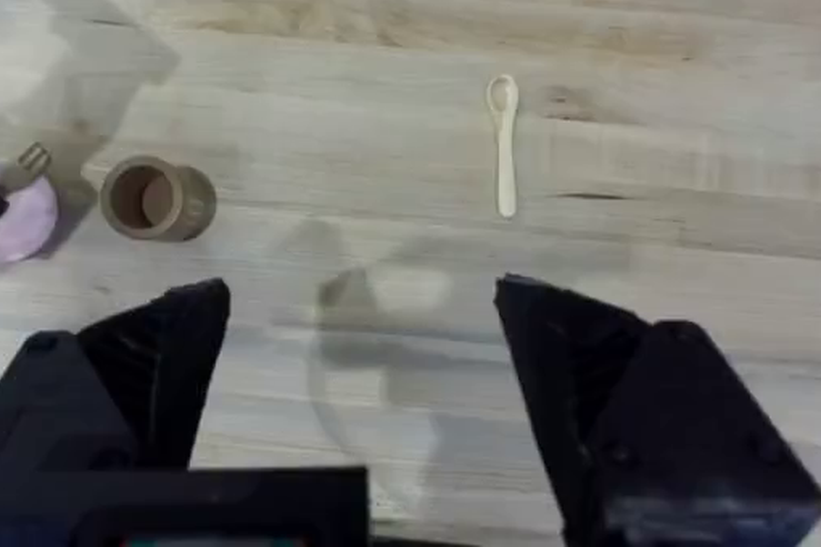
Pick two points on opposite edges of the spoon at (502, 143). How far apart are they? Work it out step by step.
True size ~ 11.2 cm
Opposite edges: (502, 74), (502, 216)
Size in the image = 216 - 74 = 142 px
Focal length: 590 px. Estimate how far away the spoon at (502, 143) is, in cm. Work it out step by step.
Depth = focal length * true size / size in the image = 590 * 11.2 / 142 = 46.5 cm
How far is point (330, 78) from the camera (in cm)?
46.4
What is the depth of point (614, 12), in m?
0.466
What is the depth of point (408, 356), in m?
0.458
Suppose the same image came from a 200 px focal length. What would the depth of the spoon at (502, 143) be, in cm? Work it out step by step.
Depth = focal length * true size / size in the image = 200 * 11.2 / 142 = 15.8 cm
